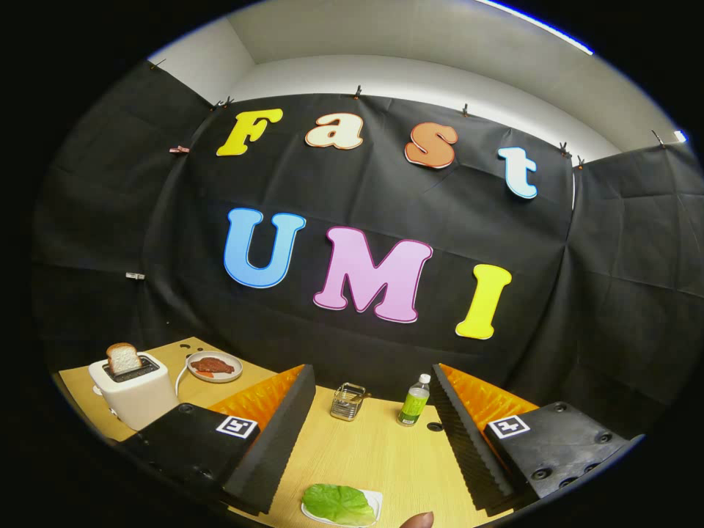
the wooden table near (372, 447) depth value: 425 mm
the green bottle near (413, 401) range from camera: 530 mm
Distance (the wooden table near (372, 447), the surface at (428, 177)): 970 mm
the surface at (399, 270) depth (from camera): 768 mm
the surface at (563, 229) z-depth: 696 mm
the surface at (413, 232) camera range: 769 mm
